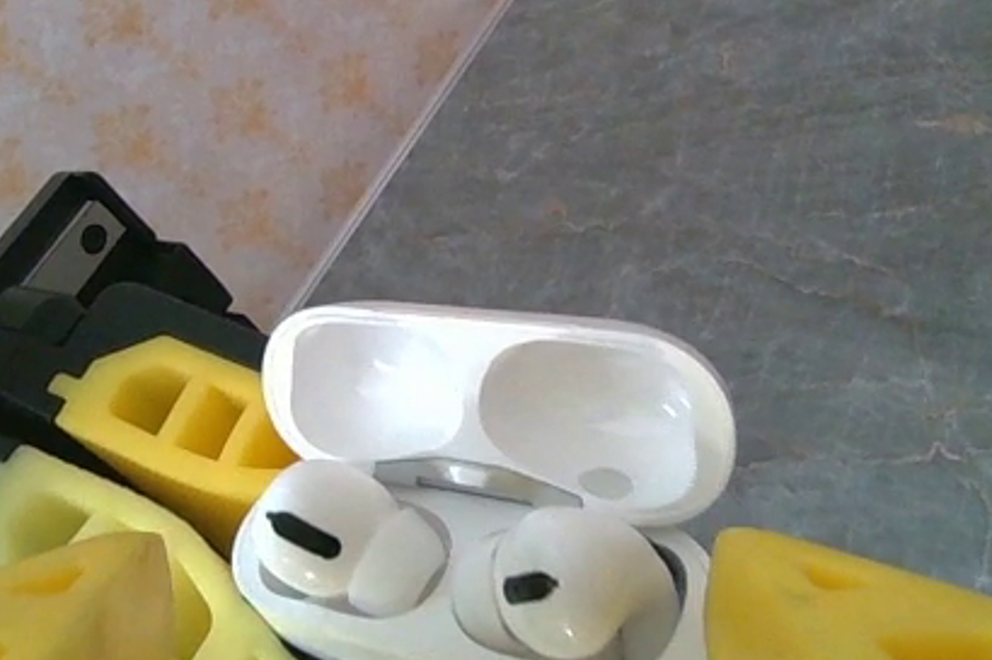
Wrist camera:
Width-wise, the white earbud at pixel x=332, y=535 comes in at 1.4 cm.
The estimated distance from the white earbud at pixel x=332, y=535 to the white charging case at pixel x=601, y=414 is 3.4 cm.
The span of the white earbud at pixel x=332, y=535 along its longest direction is 2.2 cm.
